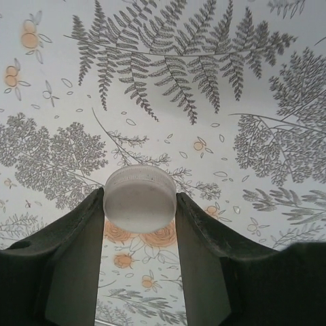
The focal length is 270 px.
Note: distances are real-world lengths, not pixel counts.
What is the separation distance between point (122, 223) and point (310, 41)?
17.5 centimetres

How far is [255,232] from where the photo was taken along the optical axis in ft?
0.829

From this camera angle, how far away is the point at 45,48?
0.199 m

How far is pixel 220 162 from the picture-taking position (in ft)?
0.747

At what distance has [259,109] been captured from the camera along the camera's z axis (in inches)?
8.22

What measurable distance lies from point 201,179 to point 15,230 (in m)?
0.201

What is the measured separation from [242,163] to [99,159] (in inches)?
4.80

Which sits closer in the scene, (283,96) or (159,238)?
(283,96)

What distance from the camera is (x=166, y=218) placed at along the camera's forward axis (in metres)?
0.100

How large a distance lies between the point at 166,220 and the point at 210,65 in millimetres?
140

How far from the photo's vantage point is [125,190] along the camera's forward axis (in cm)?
13.3

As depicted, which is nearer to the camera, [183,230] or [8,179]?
[183,230]

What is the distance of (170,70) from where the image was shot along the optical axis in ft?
0.660

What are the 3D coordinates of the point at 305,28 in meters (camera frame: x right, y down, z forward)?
(0.096, -0.091, 0.186)

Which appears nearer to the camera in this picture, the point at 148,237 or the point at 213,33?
the point at 213,33

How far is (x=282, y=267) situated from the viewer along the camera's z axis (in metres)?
0.034

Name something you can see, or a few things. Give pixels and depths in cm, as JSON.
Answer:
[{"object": "white cap", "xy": [139, 197], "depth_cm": 13.4}]

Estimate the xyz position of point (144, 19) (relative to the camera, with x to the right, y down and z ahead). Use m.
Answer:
(-0.013, -0.102, 0.189)
